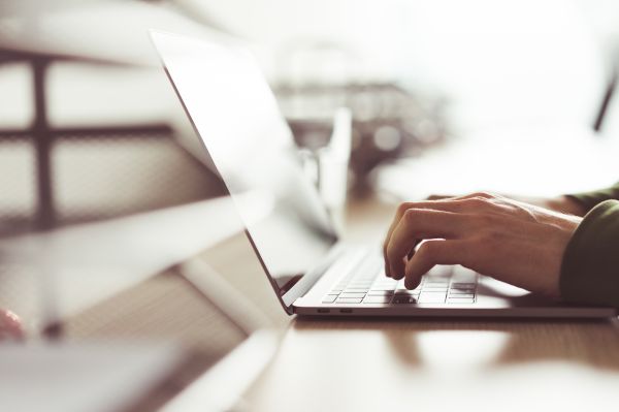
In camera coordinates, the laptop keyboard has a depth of 0.61 m.
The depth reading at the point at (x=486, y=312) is 0.56 m.
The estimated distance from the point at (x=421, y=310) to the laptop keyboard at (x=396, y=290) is 0.05 m.
